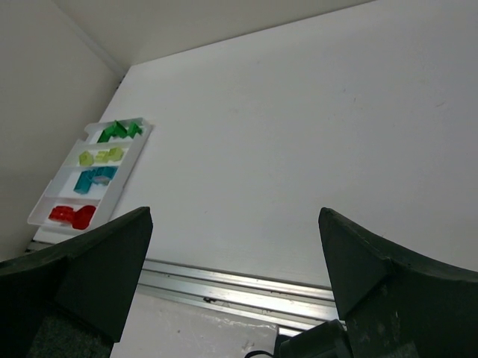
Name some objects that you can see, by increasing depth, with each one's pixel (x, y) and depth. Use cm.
red plastic block: [83, 216], 70.0 cm
blue plastic block: [103, 175], 74.4 cm
red plastic block: [63, 214], 75.9 cm
blue plastic block: [84, 184], 79.4 cm
green plastic block: [116, 154], 81.2 cm
green plastic block: [133, 129], 81.8 cm
green plastic block: [101, 156], 83.5 cm
green plastic block: [119, 130], 85.1 cm
white compartment tray: [59, 191], 85.4 cm
green plastic block: [86, 159], 86.2 cm
green plastic block: [104, 136], 89.8 cm

